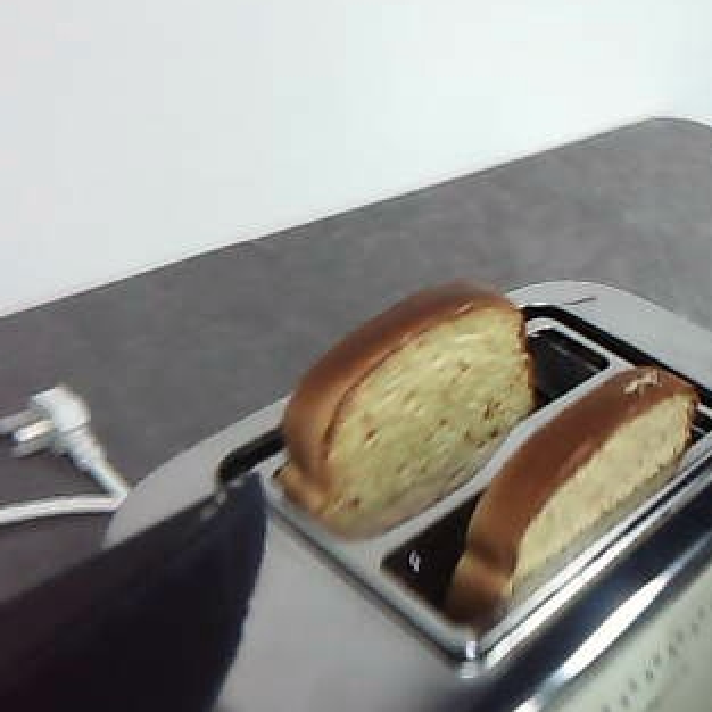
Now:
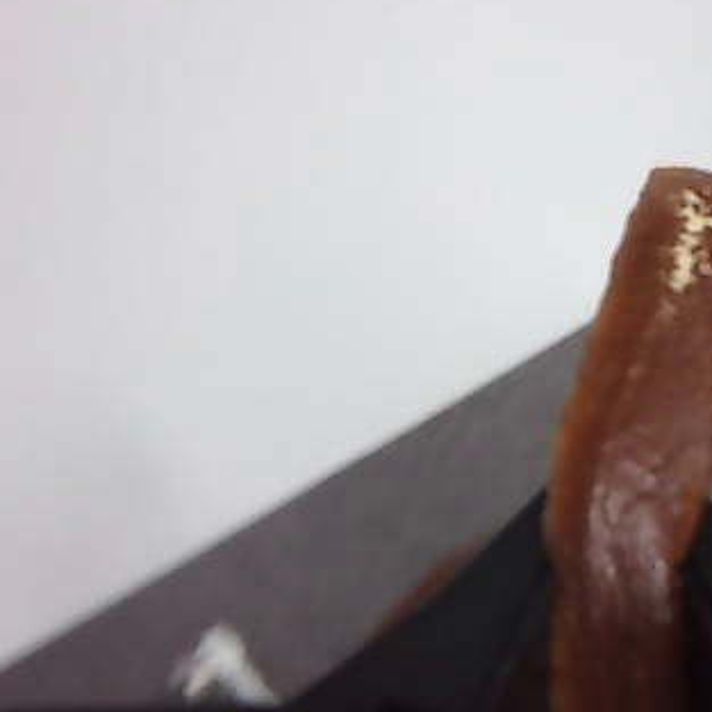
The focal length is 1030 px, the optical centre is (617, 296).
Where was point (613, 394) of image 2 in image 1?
moved
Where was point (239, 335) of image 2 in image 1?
[131, 69]
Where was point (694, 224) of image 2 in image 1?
moved
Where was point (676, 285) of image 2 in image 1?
moved
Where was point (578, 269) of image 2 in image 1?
[504, 104]
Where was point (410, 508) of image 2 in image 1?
[291, 304]
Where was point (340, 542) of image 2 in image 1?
[207, 323]
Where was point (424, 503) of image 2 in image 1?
[307, 302]
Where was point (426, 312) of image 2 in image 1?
[340, 104]
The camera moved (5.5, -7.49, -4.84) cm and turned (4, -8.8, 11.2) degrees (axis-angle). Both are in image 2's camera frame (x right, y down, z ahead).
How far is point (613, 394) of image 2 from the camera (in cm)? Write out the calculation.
Same point in image 1: it moved, so can't triangulate
Estimated depth ~ 10.4 cm
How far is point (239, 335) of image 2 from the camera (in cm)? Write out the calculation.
Same point in image 1: (131, 69)
Lens distortion: small
Corrected for the turn = (131, 69) rotated by (-4, 8.8, -11.2) degrees = (290, 231)
Disparity in y = 231 - 335 = -104 px
Pixels from centre = 231 - 296 = -65 px
Depth = (focal length * move down - pixels from centre * move ahead) / disparity = (1030 * (-7.49) - (-65) * (-4.84)) / (-104) = (-7714.7 - 314.6) / (-104) = -8029.3 / (-104) = 77.2 cm
